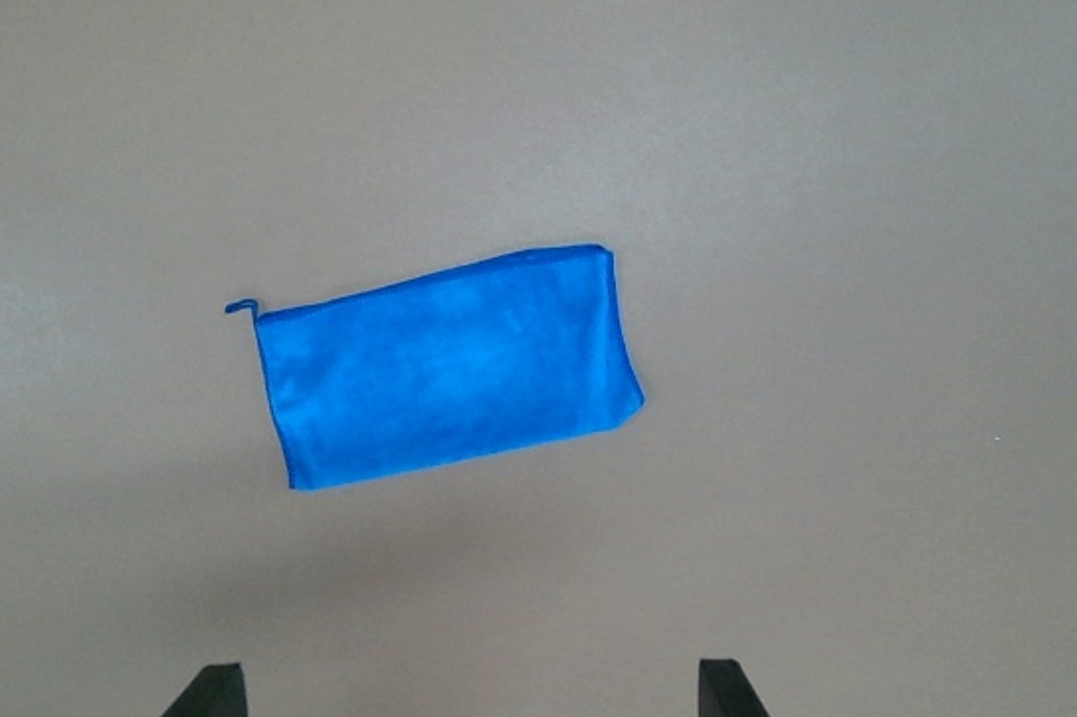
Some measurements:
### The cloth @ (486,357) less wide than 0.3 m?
yes

